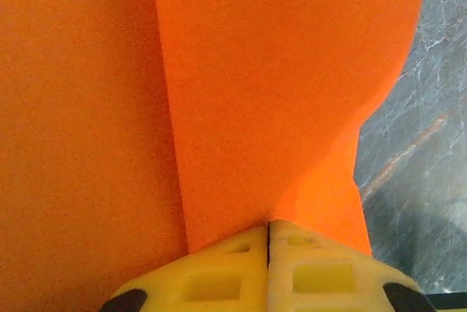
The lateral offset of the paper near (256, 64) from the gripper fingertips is 4 millimeters to the left.
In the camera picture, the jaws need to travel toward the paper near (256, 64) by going up.
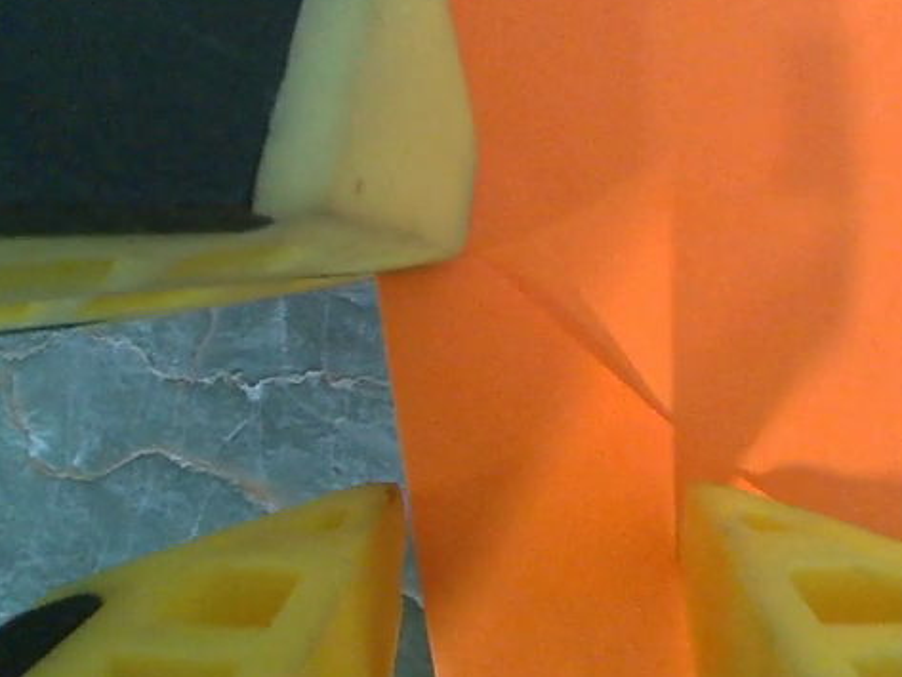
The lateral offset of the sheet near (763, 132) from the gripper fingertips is 37 millimeters to the right.
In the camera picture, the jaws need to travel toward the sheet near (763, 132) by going up.
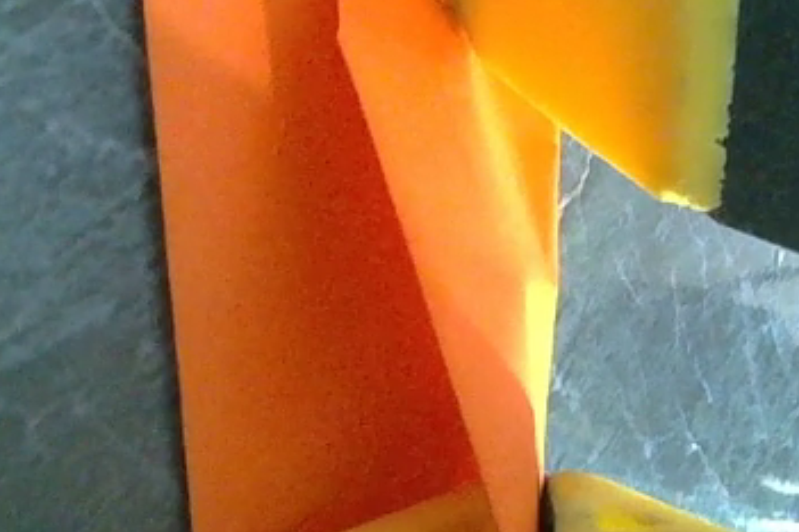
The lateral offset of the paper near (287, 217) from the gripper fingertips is 21 millimeters to the left.
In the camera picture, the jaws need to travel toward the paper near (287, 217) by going up.
